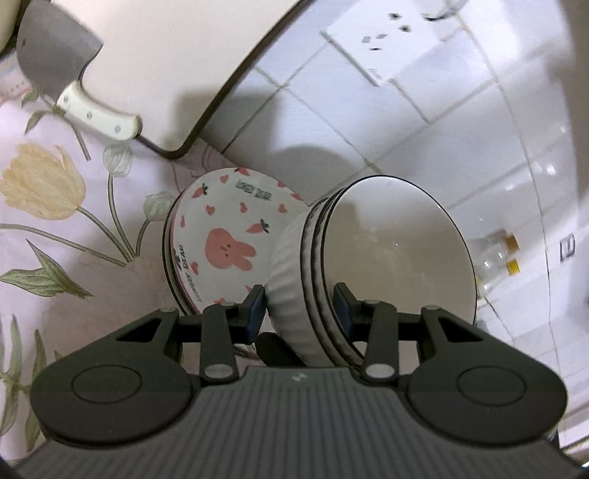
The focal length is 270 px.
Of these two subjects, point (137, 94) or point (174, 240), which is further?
point (137, 94)

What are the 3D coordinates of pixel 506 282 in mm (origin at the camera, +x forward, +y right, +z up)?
(544, 532, -136)

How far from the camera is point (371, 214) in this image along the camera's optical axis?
171mm

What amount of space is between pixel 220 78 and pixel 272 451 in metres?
0.27

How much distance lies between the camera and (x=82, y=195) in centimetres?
19.8

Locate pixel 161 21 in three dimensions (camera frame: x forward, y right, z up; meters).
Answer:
(0.181, -0.129, 0.196)

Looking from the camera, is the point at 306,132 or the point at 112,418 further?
the point at 306,132

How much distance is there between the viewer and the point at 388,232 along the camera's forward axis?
0.17 meters

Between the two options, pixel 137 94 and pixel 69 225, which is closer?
pixel 69 225

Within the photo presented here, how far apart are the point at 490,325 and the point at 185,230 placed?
39.66 inches

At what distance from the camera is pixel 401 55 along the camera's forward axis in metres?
0.23

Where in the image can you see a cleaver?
(70,85)

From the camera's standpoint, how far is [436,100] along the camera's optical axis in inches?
10.50

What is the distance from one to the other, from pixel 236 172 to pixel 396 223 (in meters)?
0.18

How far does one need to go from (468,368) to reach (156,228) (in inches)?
10.42

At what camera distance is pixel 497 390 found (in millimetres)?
44

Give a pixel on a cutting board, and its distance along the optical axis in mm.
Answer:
[166,55], 206 mm

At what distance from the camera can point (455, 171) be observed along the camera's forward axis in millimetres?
337

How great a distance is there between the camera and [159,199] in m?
0.26
